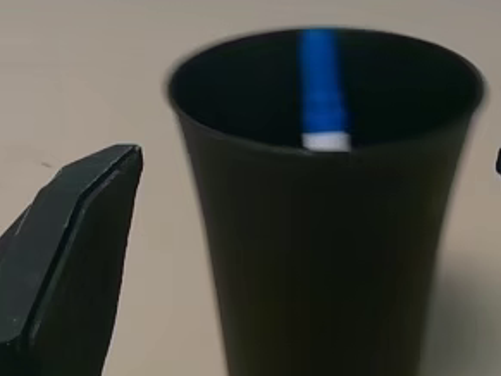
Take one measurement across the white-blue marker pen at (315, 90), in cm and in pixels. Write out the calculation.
Real size ≈ 1.3 cm
Endpoints: (301, 91), (343, 89)
Size in the image = √((343 − 301)² + (91 − 89)²) = 42 px
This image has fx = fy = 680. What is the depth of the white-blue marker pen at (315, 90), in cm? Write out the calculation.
Depth = focal length × real size ÷ size in the image = 680 × 1.3 ÷ 42 = 21.0 cm
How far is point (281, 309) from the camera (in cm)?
17.3
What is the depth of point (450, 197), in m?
0.178
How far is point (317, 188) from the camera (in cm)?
15.1
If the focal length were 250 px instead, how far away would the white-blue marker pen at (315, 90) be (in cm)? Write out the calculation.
Depth = focal length × real size ÷ size in the image = 250 × 1.3 ÷ 42 = 7.7 cm
